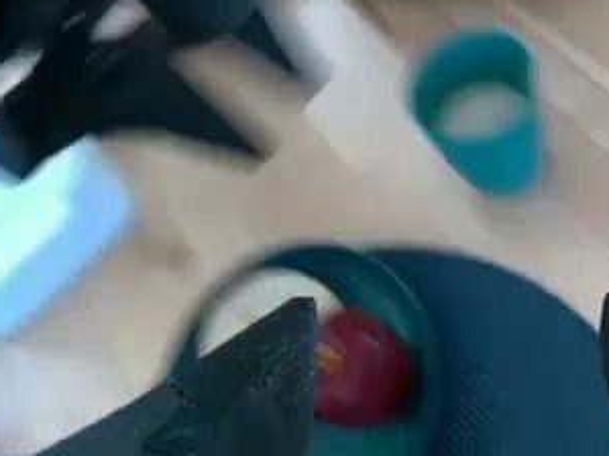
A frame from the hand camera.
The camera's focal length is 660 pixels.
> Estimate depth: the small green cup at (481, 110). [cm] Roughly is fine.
roughly 43 cm
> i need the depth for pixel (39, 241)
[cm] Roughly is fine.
roughly 57 cm
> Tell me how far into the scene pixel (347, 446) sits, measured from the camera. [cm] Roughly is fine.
roughly 42 cm
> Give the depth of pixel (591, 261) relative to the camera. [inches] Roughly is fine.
roughly 16 in
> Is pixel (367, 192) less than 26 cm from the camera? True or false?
false
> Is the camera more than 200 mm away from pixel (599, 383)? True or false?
true
